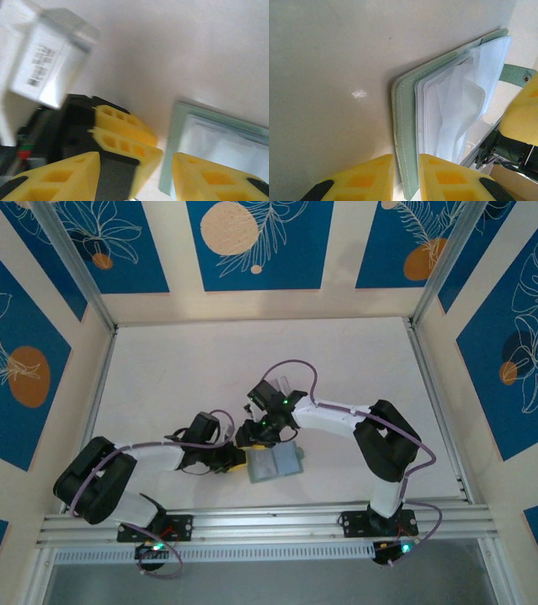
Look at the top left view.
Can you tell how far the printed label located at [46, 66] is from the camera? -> around 7.6 cm
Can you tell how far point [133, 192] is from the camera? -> around 11.6 cm
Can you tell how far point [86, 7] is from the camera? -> around 15.5 cm
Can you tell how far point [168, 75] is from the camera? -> around 12.9 cm
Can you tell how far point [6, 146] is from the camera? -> around 9.8 cm
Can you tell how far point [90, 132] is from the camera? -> around 10.8 cm
